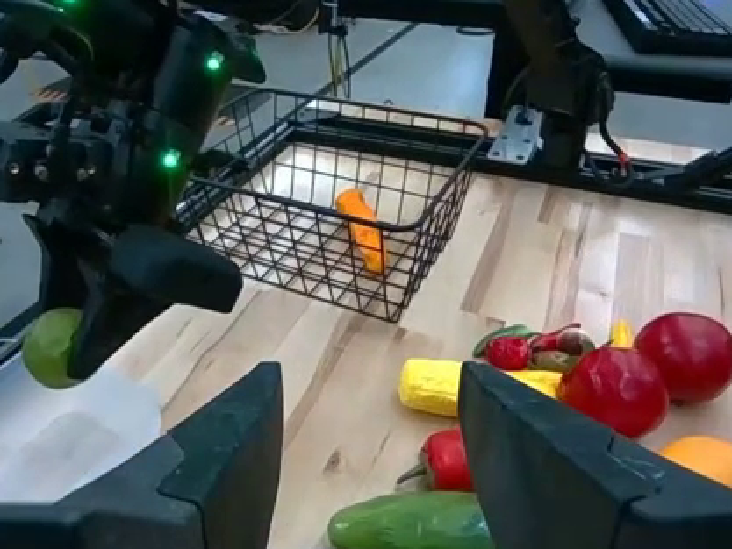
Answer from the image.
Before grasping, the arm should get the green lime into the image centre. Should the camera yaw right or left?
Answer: left
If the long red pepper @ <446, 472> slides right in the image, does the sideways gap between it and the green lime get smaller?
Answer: no
